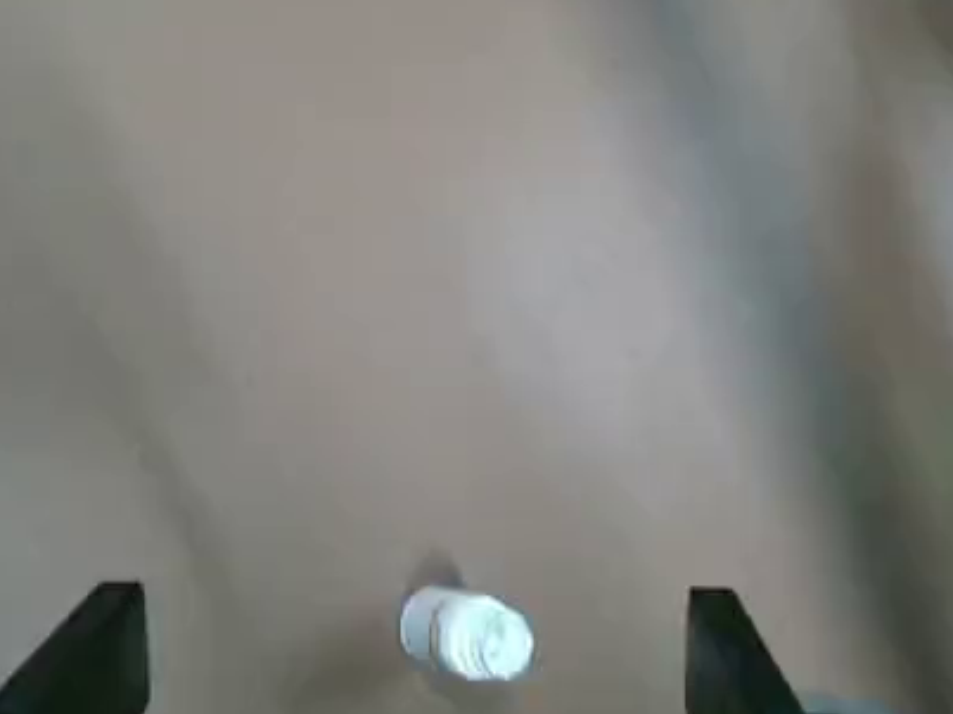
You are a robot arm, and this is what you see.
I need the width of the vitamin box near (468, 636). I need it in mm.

34 millimetres

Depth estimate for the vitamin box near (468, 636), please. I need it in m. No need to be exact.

0.37 metres

